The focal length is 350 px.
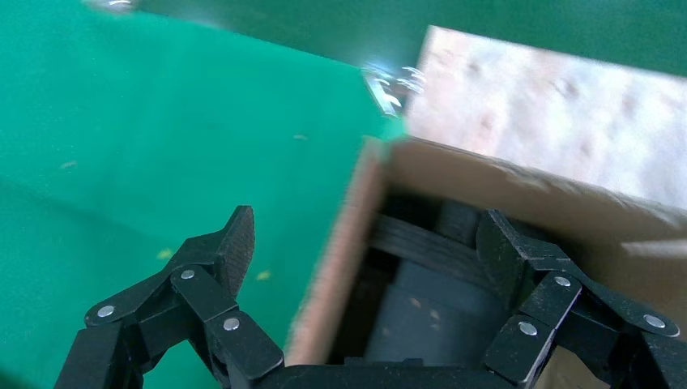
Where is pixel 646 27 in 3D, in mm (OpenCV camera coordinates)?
(372, -211, 434)

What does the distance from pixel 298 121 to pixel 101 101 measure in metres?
0.30

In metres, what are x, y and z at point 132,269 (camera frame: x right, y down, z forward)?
(-0.291, 0.097, 0.478)

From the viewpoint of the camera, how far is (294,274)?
43.9cm

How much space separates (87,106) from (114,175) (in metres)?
0.12

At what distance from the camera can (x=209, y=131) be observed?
47.2cm

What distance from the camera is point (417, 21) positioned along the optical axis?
1.497ft

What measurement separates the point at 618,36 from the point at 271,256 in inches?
20.25

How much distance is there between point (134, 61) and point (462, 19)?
1.504 ft

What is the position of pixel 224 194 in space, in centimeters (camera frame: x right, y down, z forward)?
(-15.9, -0.6, 46.1)

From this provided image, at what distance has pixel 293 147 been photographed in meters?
0.45

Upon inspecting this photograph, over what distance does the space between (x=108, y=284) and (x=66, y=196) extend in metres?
0.15

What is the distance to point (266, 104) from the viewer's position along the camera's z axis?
46.0 cm

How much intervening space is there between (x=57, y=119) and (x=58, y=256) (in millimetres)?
202

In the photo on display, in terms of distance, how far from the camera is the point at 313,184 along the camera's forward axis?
17.43 inches

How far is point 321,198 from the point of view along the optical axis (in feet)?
1.44

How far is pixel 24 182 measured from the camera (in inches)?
20.64

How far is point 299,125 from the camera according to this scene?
1.479 feet
